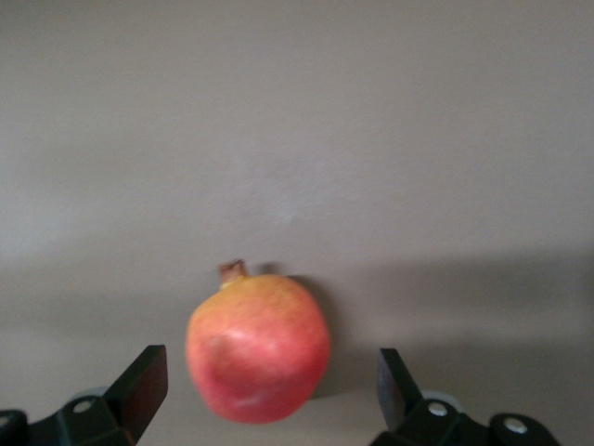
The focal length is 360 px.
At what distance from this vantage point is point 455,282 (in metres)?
0.212

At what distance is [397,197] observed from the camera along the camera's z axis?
22.2cm

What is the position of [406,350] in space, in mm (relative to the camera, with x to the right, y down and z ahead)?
(65, 77, 217)

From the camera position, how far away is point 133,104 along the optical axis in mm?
275

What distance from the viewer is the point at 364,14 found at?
0.231 meters

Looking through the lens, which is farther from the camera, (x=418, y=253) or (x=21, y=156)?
(x=21, y=156)

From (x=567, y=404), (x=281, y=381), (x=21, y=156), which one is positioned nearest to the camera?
(x=281, y=381)

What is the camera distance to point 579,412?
0.194m

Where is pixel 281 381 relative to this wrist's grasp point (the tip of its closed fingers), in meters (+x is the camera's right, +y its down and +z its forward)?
(0.002, 0.014, 0.005)

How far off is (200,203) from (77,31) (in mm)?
183

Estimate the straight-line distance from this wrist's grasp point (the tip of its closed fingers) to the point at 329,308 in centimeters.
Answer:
7.4

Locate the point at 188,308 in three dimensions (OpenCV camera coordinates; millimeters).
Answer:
(-79, 60, 257)

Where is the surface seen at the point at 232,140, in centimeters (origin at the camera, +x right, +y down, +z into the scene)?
(-4.7, -5.9, 25.2)

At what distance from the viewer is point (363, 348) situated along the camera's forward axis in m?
0.224

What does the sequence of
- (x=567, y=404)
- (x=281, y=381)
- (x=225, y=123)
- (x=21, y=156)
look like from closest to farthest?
(x=281, y=381)
(x=567, y=404)
(x=225, y=123)
(x=21, y=156)

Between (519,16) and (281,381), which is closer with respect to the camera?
(281,381)

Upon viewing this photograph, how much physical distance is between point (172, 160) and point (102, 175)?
63mm

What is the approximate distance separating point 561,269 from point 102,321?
0.313 meters

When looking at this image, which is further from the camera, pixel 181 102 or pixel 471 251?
pixel 181 102

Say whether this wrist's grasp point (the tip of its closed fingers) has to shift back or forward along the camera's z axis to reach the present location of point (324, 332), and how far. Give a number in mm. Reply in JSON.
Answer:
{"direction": "forward", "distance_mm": 25}

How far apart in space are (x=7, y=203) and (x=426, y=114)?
34.3 centimetres

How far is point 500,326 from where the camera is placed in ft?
0.671

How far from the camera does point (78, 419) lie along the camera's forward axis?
0.100m

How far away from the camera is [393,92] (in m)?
0.225

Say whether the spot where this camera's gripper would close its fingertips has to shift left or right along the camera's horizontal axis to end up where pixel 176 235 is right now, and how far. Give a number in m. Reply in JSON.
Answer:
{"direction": "left", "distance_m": 0.079}

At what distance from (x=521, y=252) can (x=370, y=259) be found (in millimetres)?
85

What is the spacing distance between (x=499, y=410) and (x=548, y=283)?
3.04 inches
